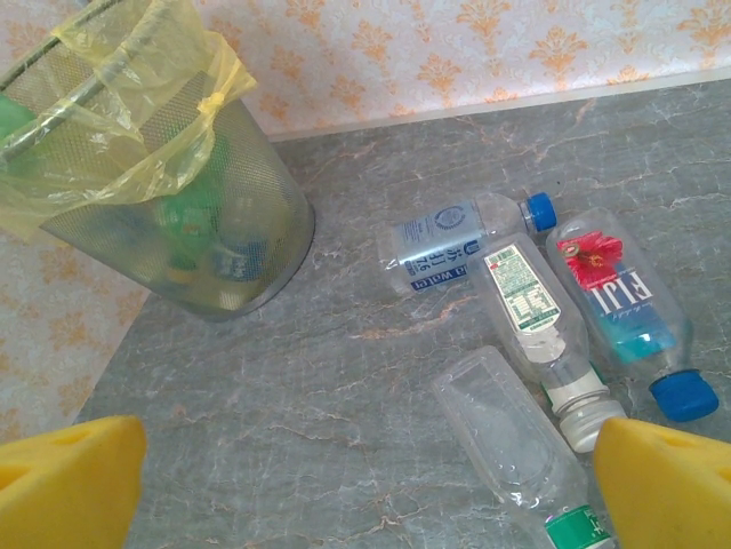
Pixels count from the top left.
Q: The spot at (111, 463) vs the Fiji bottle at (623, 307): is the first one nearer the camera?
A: Yes
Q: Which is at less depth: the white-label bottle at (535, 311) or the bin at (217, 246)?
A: The white-label bottle
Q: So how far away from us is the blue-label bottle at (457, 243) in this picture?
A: About 0.387 meters
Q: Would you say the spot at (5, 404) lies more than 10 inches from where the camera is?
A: Yes
